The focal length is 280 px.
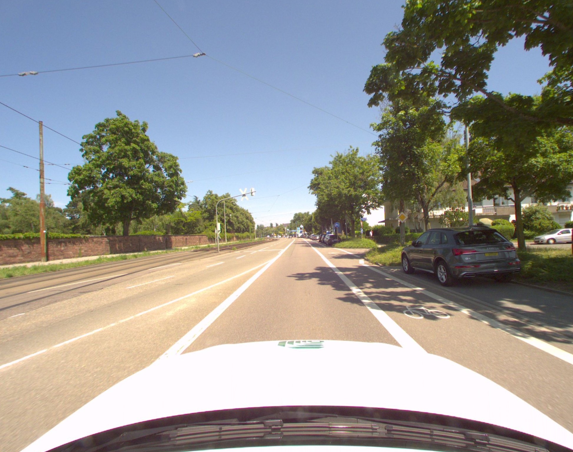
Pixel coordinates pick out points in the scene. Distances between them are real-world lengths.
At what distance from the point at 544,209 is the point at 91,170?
49.4 m

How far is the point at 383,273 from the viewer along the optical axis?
11012 millimetres

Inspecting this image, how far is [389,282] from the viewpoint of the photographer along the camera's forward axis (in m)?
8.90

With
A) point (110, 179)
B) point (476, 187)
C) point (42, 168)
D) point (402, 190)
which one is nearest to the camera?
point (402, 190)

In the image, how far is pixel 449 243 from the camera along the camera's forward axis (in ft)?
25.7

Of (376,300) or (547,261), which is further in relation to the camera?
(547,261)

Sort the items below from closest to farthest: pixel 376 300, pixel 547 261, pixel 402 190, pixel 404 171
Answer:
1. pixel 376 300
2. pixel 547 261
3. pixel 404 171
4. pixel 402 190

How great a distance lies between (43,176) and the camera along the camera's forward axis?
74.9ft

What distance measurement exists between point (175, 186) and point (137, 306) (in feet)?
109

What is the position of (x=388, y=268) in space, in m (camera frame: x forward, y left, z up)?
(12.65, -4.66, -1.91)

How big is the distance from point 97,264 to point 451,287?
71.3 ft

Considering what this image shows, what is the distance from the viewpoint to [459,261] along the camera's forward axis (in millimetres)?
7319

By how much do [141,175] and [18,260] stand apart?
13.4 meters

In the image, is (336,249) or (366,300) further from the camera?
(336,249)

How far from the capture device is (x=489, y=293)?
6.72 m

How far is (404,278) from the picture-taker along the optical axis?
9811 mm

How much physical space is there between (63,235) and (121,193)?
6.40 meters

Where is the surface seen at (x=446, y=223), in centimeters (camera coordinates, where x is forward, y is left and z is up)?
(3651, -2110, 31)

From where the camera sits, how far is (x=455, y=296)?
260 inches

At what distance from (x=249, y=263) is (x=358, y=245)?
702 inches

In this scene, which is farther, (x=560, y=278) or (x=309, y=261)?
(x=309, y=261)

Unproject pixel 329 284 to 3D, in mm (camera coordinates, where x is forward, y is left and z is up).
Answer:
(8637, -1341, -1776)

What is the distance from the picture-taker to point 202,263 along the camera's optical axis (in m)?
18.2
